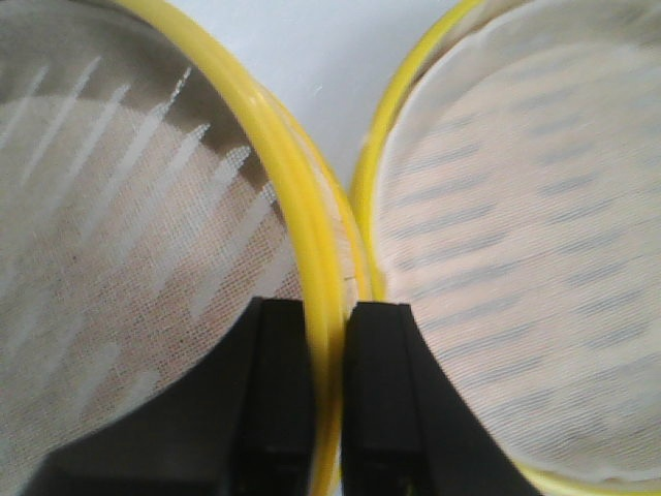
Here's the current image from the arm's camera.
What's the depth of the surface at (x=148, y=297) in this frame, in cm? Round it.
17 centimeters or so.

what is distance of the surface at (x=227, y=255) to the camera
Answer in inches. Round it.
The depth is 6 inches.

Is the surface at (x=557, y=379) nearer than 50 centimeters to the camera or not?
yes

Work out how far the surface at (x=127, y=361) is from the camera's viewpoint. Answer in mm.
Around 166 millimeters.

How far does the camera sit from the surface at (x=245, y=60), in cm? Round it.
About 27 centimeters.

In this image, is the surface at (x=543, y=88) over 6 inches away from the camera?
yes

